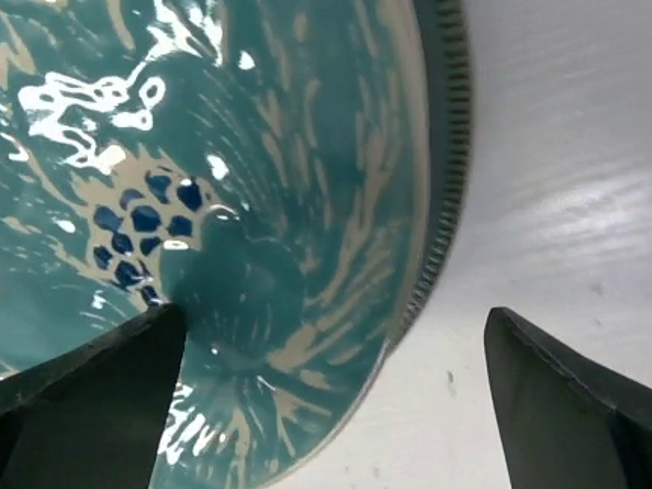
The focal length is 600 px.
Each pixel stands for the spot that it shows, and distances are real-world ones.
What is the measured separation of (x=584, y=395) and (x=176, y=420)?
0.370 feet

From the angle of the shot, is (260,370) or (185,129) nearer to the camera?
(185,129)

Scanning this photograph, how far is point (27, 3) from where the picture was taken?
0.384 ft

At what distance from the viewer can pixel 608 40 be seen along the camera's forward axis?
0.138 meters

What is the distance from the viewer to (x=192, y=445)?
0.163 meters

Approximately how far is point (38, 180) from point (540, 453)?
0.395 feet

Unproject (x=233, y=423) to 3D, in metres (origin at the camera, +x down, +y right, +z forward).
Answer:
(0.047, -0.024, 0.158)

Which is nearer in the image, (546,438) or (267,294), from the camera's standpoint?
(546,438)

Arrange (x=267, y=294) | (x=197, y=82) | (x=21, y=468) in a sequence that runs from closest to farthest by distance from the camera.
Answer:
(x=21, y=468) → (x=197, y=82) → (x=267, y=294)

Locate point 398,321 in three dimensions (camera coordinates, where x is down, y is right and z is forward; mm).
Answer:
(18, 17, 135)

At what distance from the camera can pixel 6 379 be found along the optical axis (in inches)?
3.87

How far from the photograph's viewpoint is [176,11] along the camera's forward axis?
0.371 feet

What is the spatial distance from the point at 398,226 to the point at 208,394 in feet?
0.240

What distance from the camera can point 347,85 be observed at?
0.111 meters

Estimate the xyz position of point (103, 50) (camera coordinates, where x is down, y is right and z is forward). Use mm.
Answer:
(-39, -44, 120)

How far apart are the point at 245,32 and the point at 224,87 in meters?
0.012

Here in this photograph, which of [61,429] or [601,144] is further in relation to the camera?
[601,144]

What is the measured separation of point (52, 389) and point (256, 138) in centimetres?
6.0

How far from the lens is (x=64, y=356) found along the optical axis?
0.357ft

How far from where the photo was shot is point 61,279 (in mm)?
150

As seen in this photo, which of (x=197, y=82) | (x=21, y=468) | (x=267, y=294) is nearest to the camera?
(x=21, y=468)

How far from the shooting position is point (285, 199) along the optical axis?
5.04 inches

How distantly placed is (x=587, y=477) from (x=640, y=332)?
0.369 ft
